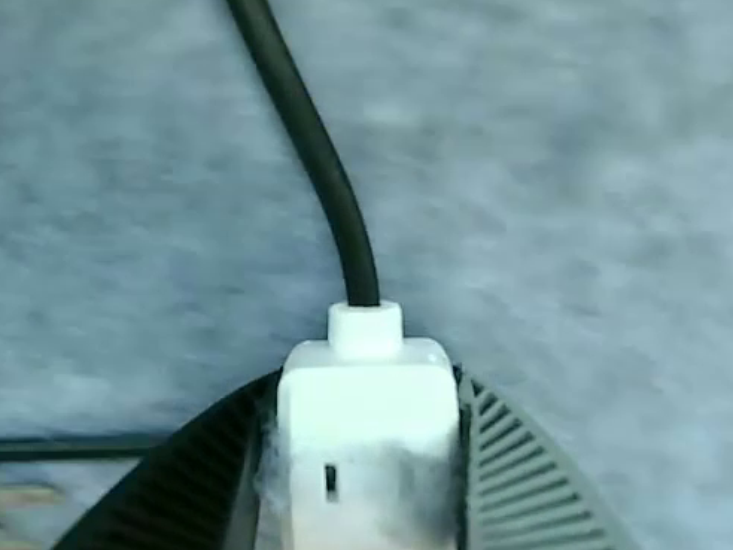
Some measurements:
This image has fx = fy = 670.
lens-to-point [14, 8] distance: 0.095 metres
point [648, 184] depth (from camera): 0.110 metres
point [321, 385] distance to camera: 0.106 metres
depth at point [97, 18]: 0.096 metres
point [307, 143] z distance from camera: 0.103 metres
